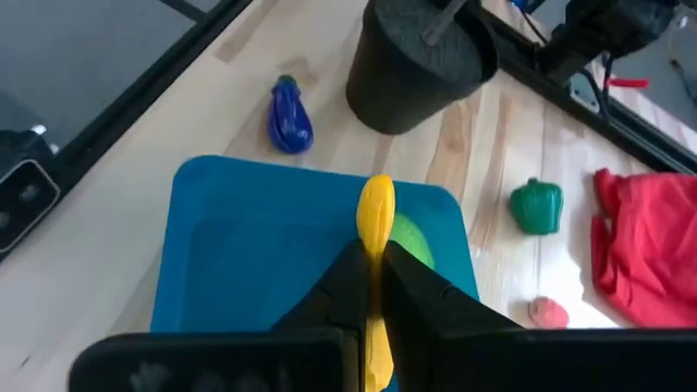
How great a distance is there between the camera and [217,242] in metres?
0.240

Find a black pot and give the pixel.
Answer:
[420, 60]

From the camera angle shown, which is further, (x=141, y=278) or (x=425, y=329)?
(x=141, y=278)

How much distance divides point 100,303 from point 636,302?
468 mm

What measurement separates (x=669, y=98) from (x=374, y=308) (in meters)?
3.795

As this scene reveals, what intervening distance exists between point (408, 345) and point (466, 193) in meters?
0.300

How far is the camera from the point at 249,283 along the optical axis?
238mm

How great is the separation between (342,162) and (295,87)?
74 millimetres

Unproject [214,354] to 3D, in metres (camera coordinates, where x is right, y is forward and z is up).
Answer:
(-0.013, 0.035, -0.016)

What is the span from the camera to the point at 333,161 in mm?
307

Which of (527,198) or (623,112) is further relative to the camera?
(623,112)

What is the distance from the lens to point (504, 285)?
323 millimetres

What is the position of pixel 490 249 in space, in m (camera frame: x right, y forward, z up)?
(0.136, 0.334, -0.051)

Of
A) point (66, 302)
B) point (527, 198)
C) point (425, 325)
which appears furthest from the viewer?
point (527, 198)

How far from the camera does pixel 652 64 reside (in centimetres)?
296.2

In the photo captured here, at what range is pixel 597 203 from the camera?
431 millimetres

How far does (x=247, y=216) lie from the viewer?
254mm

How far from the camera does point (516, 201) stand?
35.1cm
